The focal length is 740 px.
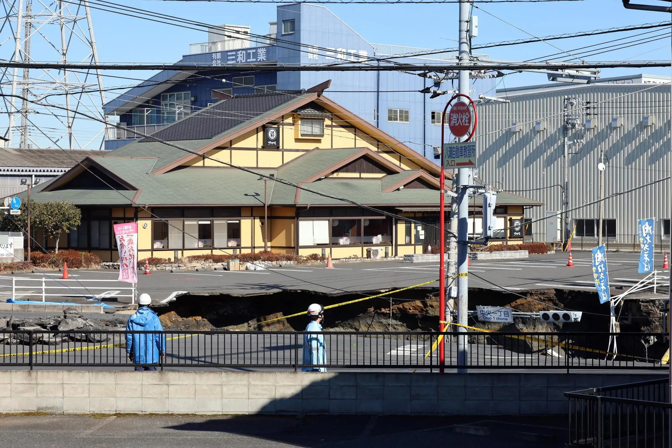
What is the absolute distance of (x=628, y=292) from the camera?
22703 mm

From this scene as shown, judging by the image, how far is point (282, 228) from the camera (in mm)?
37781

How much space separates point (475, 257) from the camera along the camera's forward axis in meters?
38.3

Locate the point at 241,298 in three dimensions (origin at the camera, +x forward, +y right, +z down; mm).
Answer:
(25281, -3206, 2553)

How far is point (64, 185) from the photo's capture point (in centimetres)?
3681

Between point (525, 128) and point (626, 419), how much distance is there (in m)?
46.5

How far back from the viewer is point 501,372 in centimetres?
1170

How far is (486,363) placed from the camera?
15594mm

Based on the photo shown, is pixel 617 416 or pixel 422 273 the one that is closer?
pixel 617 416

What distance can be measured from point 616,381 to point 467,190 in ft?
15.3

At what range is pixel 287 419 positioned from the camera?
11.2 meters

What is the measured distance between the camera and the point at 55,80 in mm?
54094

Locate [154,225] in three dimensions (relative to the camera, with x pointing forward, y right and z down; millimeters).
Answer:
(34219, -8384, 77)

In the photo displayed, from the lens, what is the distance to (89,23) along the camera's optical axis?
59656 mm

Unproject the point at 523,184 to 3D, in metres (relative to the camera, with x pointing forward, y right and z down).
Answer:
(54.06, 13.69, -2.91)

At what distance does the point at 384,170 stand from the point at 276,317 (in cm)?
1858

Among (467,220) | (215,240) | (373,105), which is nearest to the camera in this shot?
(467,220)

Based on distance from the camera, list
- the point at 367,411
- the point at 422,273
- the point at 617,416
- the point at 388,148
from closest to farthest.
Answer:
the point at 617,416, the point at 367,411, the point at 422,273, the point at 388,148

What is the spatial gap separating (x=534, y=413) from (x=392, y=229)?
2898cm

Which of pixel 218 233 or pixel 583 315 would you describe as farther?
pixel 218 233

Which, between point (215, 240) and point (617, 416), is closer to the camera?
point (617, 416)

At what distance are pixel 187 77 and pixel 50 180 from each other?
30410 mm

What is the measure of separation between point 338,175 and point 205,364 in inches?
1135
